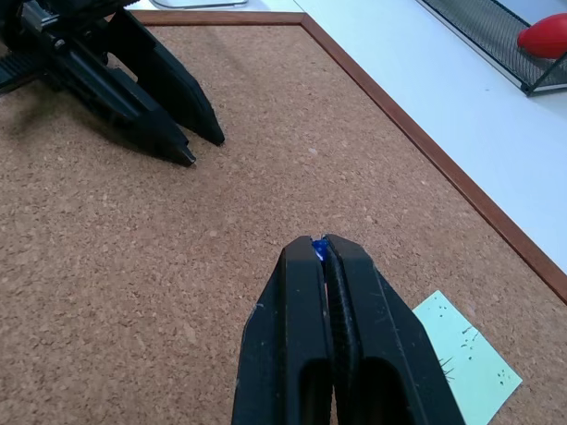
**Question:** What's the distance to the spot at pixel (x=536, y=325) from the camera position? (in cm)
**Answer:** 18.4 centimeters.

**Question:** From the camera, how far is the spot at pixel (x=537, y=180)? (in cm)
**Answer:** 29.4 centimeters.

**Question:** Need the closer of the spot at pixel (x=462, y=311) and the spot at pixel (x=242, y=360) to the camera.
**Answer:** The spot at pixel (x=242, y=360).

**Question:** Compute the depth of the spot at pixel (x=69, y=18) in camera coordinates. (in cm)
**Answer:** 15.6 centimeters.

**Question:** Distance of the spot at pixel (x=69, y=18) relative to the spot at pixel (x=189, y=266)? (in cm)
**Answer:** 12.0 centimeters.

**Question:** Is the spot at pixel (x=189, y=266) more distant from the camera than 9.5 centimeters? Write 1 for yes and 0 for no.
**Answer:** 1

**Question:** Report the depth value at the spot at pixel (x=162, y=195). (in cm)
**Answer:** 16.9 centimeters.

